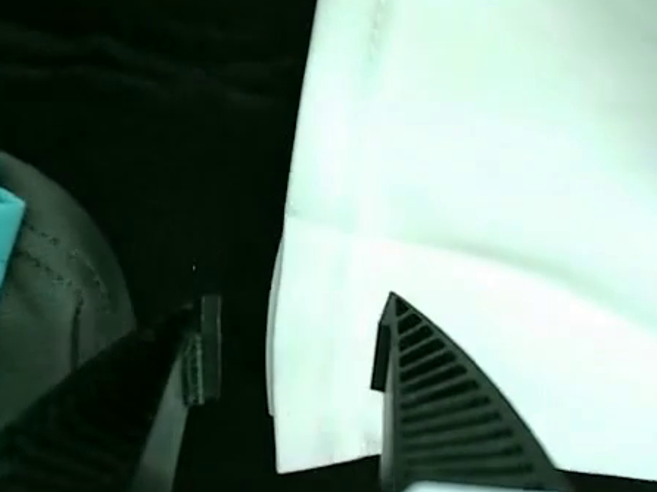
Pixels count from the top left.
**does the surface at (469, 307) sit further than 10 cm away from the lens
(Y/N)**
Y.

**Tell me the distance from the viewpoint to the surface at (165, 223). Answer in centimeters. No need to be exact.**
I'd say 16 cm.

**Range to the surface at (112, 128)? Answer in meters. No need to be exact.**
The depth is 0.15 m.

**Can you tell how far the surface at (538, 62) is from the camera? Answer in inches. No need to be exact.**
I'd say 6 in.

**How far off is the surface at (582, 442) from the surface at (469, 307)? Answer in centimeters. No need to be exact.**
Around 4 cm, point to point.

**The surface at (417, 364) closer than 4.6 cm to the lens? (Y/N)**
N.

